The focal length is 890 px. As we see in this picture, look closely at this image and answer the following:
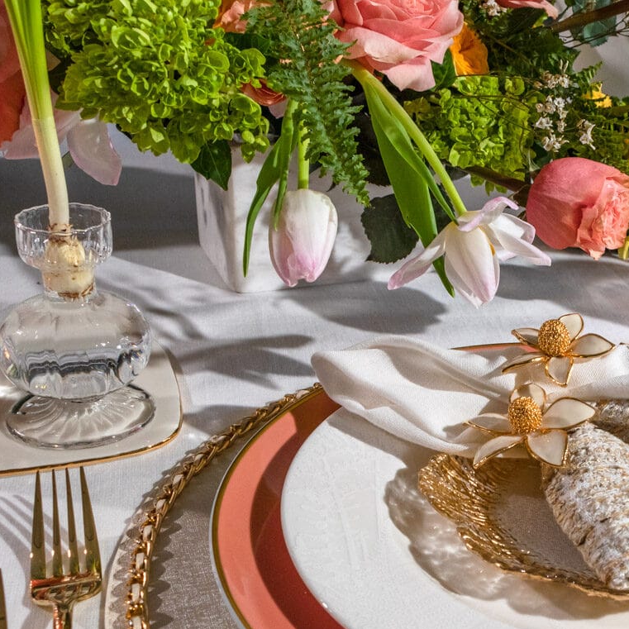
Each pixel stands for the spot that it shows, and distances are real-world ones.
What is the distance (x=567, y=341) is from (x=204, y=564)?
25 centimetres

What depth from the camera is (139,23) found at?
54 centimetres

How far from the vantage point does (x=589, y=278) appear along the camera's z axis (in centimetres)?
85

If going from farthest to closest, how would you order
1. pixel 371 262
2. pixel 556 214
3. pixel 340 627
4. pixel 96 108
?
pixel 371 262, pixel 556 214, pixel 96 108, pixel 340 627

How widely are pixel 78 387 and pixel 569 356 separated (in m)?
0.31

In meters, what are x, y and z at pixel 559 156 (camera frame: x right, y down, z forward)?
(0.21, -0.14, 0.76)

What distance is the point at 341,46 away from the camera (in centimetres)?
60

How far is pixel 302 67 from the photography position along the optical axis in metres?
0.59

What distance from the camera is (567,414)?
0.49 m

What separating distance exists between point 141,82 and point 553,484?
0.34m

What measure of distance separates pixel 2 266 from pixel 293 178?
31 cm

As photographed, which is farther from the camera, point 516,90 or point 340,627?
point 516,90

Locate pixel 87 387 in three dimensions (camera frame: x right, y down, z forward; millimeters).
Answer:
(-150, 48, 586)

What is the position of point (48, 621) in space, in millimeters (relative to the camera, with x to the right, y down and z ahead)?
(-131, 152, 436)

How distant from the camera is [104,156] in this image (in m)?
0.64

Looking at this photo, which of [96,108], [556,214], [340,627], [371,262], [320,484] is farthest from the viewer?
[371,262]

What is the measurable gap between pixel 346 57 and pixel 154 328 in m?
0.28

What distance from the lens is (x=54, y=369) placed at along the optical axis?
1.89 ft

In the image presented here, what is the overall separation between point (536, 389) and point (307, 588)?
0.19m

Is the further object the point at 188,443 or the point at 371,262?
the point at 371,262

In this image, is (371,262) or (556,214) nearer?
(556,214)

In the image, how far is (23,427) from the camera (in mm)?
594

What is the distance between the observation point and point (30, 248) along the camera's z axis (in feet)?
1.87
